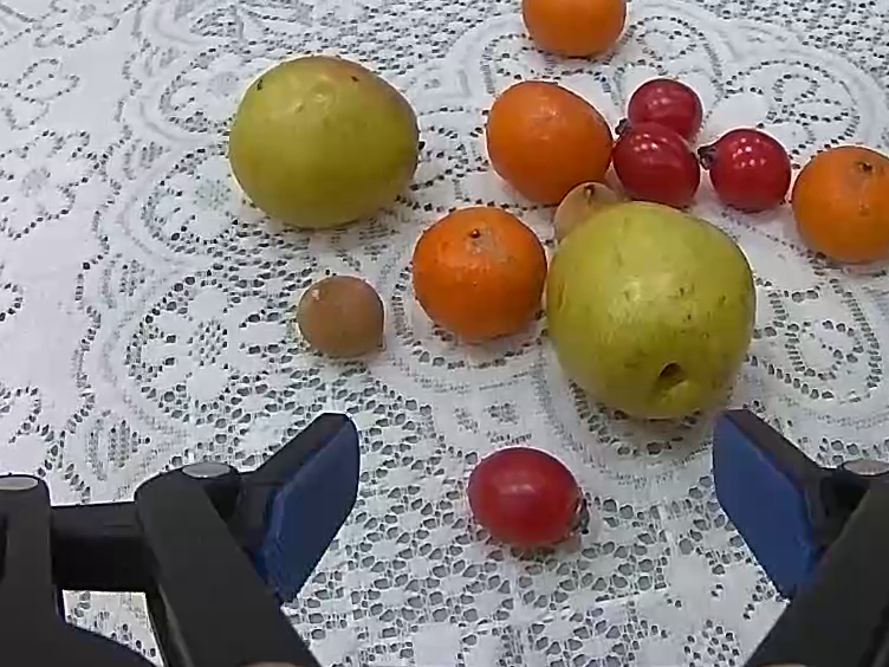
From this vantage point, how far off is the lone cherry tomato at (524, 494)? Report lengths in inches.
9.0 in.

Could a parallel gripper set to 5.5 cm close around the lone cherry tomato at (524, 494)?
Yes.

